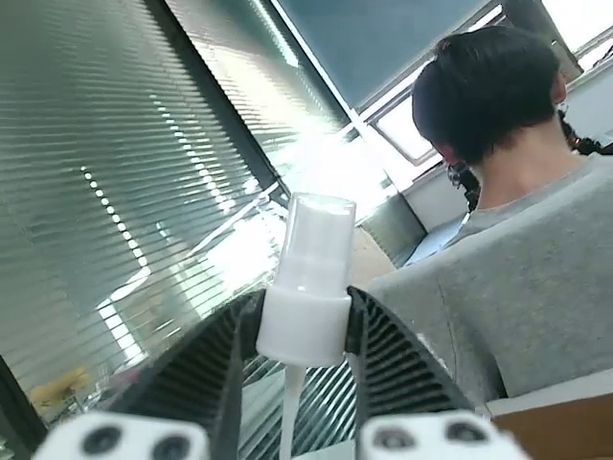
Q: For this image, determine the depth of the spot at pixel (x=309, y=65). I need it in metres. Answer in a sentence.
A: Along the camera's viewing axis, the spot at pixel (x=309, y=65) is 1.87 metres out.
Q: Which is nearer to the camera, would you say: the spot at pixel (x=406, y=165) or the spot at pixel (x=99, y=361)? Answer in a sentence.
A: Weighing the spot at pixel (x=406, y=165) against the spot at pixel (x=99, y=361) for camera distance, the nearer is the spot at pixel (x=99, y=361).
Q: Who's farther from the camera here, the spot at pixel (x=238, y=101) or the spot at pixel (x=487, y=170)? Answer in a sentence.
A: Between the spot at pixel (x=238, y=101) and the spot at pixel (x=487, y=170), the one lying at greater depth is the spot at pixel (x=238, y=101).
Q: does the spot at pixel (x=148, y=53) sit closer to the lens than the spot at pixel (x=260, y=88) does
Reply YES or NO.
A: YES.
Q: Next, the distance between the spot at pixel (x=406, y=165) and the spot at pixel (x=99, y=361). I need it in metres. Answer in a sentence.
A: Going straight from the spot at pixel (x=406, y=165) to the spot at pixel (x=99, y=361) covers 1.66 metres.
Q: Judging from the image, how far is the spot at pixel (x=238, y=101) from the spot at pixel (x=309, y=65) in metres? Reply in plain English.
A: Straight-line distance, the spot at pixel (x=238, y=101) to the spot at pixel (x=309, y=65): 0.62 metres.
